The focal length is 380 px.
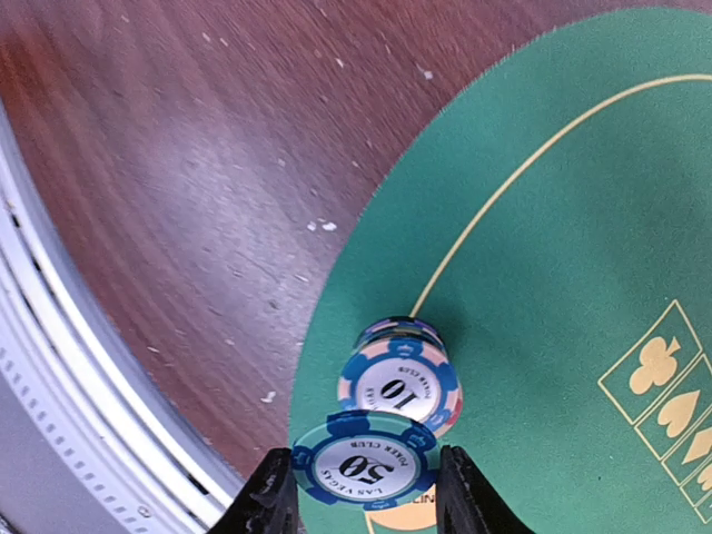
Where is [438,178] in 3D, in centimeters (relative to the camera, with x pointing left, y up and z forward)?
(-2.9, 3.2, 13.8)

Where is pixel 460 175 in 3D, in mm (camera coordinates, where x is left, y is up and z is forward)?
(-37, 33, 137)

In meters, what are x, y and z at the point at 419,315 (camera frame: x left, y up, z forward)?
(-0.023, -0.020, 0.148)

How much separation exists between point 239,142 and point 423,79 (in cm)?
7.7

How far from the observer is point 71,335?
172mm

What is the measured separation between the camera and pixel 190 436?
0.176 metres

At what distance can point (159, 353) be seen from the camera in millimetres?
167

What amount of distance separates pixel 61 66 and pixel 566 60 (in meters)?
0.252

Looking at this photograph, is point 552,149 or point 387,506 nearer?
point 387,506

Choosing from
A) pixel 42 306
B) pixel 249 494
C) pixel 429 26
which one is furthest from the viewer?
pixel 42 306

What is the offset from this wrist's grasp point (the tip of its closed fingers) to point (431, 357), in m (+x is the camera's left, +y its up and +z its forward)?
(-0.020, 0.025, 0.023)

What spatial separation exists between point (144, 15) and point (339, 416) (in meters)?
0.193

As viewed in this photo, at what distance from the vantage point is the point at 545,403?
151 millimetres

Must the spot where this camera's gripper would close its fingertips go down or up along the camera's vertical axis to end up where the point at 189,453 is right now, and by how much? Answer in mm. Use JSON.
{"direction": "down", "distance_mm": 51}

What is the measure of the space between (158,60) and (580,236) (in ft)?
0.655

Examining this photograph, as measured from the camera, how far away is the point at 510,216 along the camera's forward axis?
13.8cm

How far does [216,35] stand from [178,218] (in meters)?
0.083

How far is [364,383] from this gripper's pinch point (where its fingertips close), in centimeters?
3.0

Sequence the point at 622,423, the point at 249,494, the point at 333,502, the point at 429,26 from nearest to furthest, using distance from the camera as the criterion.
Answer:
the point at 249,494 < the point at 333,502 < the point at 429,26 < the point at 622,423

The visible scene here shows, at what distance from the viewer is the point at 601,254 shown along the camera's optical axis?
5.36 inches

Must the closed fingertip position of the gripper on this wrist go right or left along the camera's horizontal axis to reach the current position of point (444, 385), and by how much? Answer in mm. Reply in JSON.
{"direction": "right", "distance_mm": 25}

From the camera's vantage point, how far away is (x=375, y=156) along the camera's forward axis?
5.52 inches

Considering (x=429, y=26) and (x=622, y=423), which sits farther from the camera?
(x=622, y=423)

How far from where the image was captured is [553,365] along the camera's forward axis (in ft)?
0.483

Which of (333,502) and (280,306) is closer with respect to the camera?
(333,502)

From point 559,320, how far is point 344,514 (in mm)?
147

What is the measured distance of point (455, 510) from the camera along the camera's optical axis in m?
0.074
